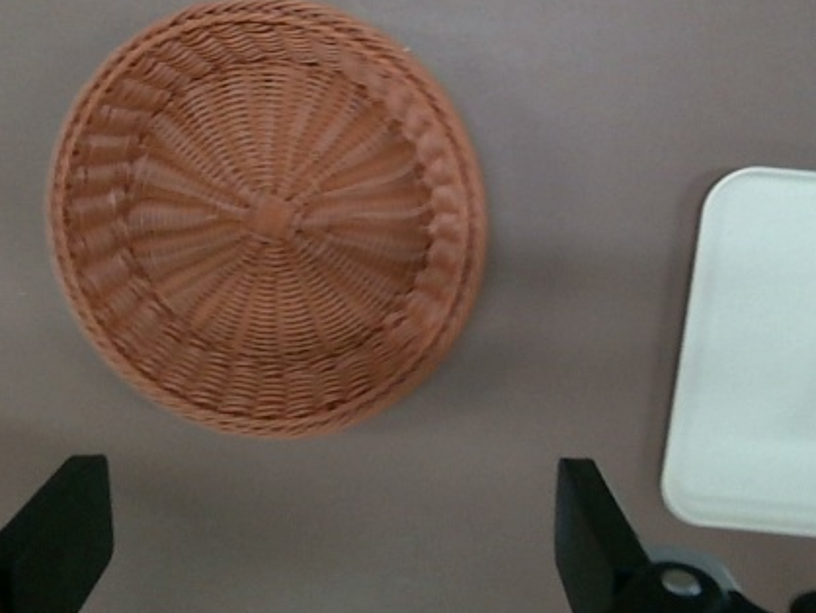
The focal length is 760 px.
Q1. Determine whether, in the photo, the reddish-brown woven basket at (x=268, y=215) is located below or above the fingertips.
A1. above

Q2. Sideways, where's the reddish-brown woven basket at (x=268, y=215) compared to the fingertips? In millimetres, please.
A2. left 76

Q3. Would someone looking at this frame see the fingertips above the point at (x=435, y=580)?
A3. yes

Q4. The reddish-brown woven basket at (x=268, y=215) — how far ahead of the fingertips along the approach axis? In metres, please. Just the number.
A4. 0.379

